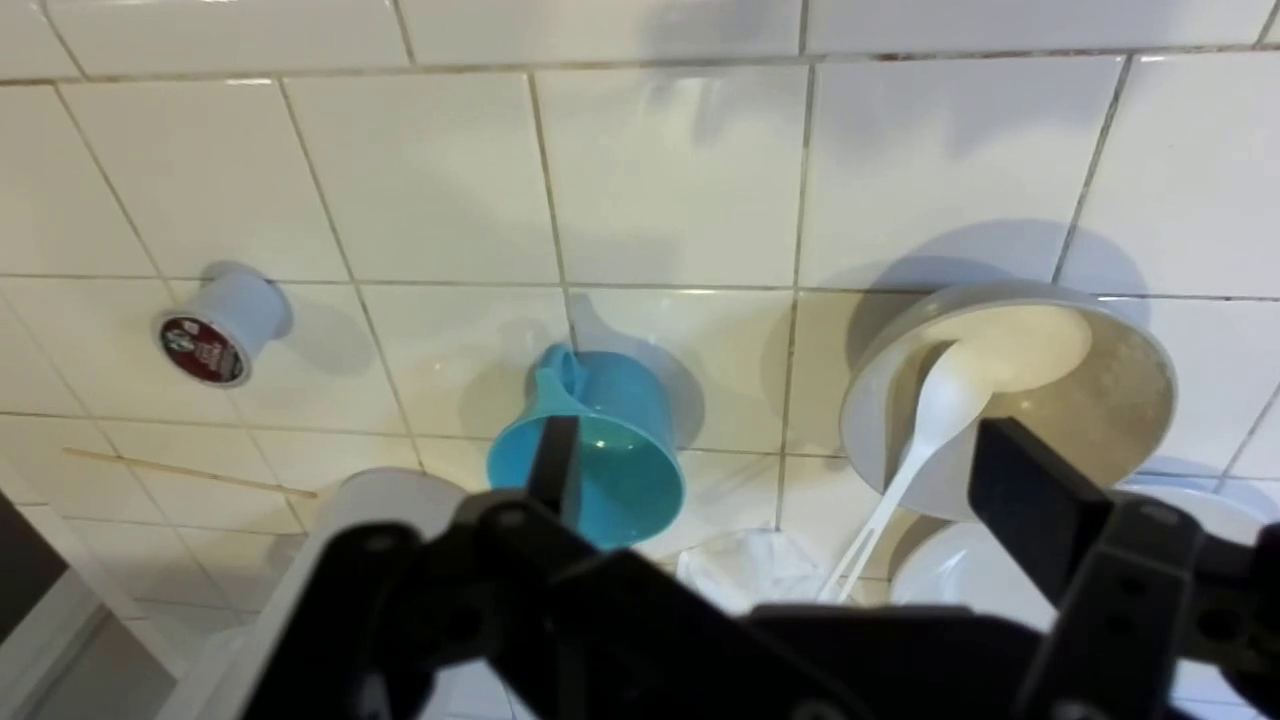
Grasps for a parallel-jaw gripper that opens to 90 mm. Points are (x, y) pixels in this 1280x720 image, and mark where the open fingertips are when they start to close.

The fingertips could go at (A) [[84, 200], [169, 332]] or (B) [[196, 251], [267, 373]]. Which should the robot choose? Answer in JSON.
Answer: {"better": "B", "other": "misses"}

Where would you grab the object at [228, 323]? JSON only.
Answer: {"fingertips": [[172, 267], [294, 360]]}

